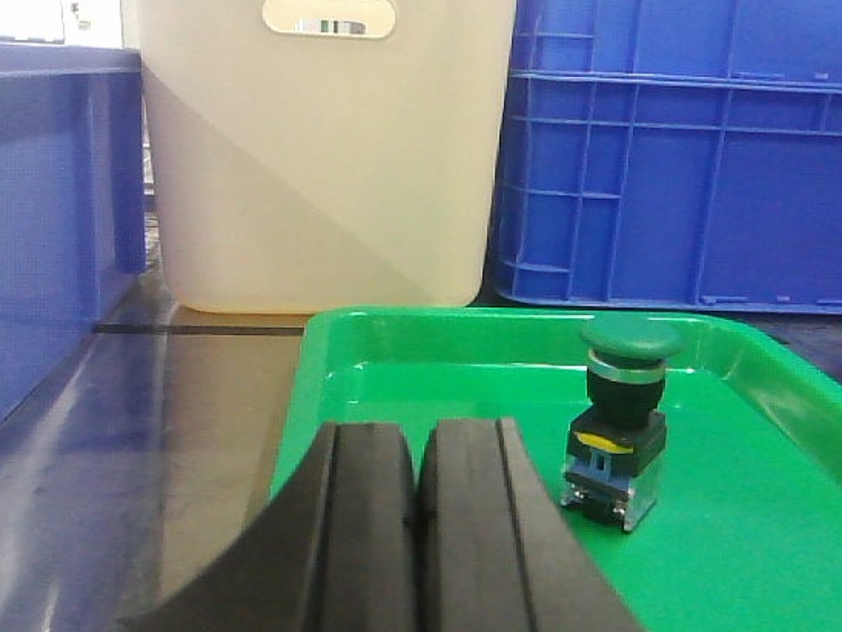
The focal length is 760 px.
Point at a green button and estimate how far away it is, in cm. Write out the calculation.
Location: (629, 335)
Opposite edges: (583, 329), (682, 343)
Apparent size = √((682 − 583)² + (343 − 329)²) = 100 px
Actual size ≈ 3.6 cm
Distance from the camera = focal length × actual size / apparent size = 760 × 3.6 / 100 = 27.4 cm
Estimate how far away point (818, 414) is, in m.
0.358
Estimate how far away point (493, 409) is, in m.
0.395
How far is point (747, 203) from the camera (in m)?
0.542
